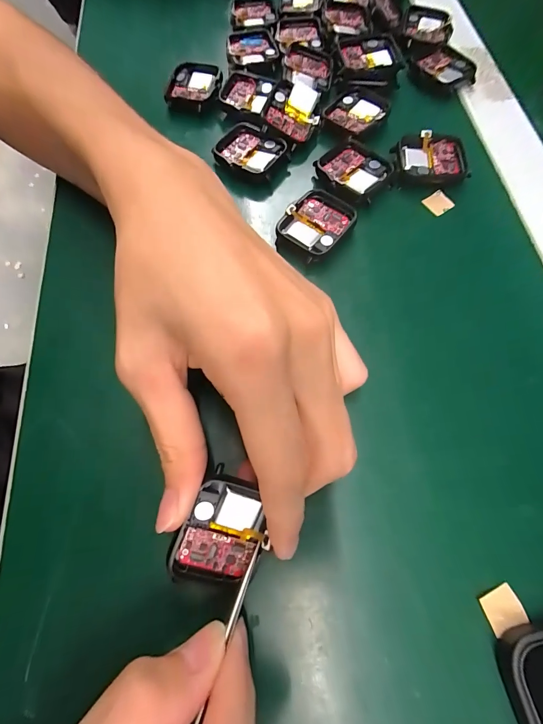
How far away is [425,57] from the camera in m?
0.25

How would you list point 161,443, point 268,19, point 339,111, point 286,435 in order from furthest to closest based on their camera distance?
point 268,19 > point 339,111 > point 161,443 > point 286,435

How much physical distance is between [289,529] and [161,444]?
0.196 ft

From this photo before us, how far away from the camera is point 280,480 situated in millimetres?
107

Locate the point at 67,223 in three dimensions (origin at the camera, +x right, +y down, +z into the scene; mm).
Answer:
(-138, -94, 220)

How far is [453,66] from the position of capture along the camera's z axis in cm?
24.3

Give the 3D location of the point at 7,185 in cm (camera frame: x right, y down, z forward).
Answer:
(-98.3, -66.0, 120.8)

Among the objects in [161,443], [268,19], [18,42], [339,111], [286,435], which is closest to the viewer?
[286,435]

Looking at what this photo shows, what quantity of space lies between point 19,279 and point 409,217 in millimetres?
1287

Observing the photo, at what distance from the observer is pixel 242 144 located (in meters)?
0.22

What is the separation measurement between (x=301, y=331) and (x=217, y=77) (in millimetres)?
247

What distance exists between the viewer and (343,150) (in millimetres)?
213

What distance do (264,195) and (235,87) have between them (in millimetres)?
93

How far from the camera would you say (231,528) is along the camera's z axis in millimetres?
135

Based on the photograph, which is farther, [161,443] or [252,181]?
[252,181]

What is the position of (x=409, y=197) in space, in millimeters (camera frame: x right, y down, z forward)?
(89, -106, 209)

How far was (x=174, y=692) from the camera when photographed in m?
0.10

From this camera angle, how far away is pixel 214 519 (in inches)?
5.26

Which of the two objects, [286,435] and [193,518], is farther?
[193,518]

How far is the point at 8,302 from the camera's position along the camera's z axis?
107.1cm

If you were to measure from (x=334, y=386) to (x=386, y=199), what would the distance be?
0.499ft

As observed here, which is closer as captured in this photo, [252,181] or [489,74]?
[252,181]

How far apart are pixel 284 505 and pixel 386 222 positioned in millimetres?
180
